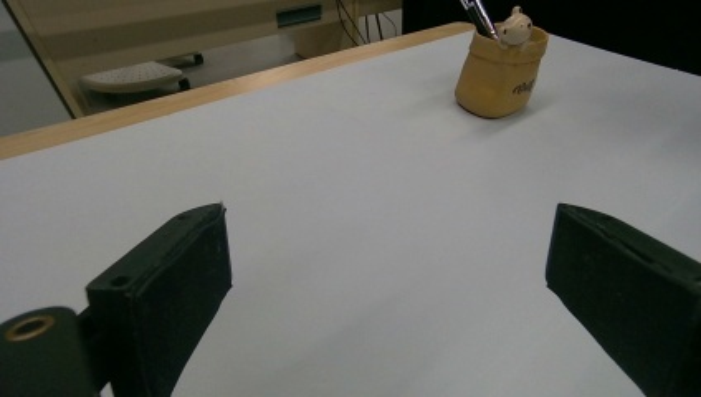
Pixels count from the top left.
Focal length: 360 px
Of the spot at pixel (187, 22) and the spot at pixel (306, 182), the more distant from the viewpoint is the spot at pixel (187, 22).
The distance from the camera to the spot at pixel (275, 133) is 14.3 inches.
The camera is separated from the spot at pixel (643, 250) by 2.7 inches.
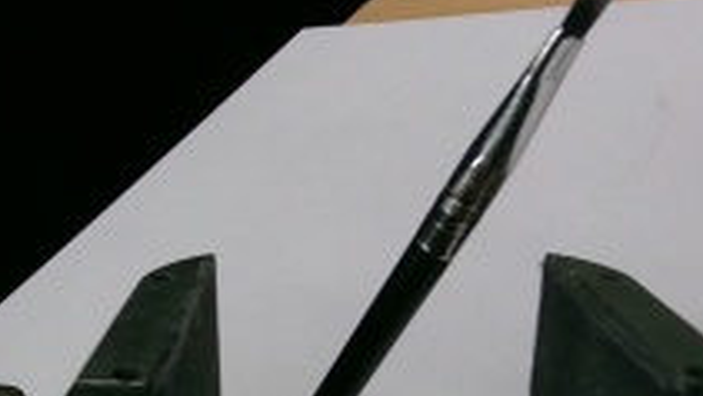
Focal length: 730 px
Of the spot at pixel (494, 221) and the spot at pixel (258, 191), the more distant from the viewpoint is the spot at pixel (258, 191).
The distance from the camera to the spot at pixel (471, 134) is 15.7 inches.
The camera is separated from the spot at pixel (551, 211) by 12.7 inches.
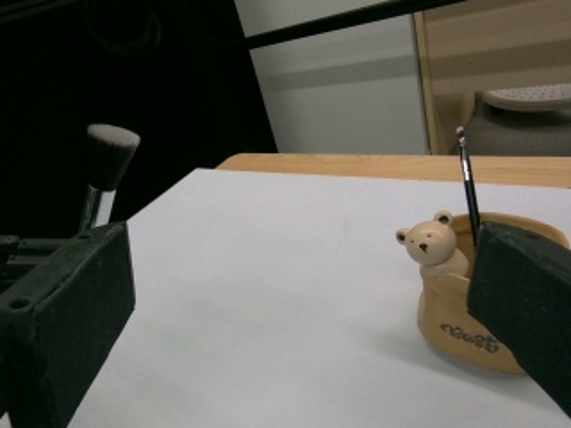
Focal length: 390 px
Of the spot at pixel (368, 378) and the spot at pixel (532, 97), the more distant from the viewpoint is the spot at pixel (532, 97).
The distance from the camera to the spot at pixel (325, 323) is 12.6 inches.
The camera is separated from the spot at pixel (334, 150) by 69.4 inches.
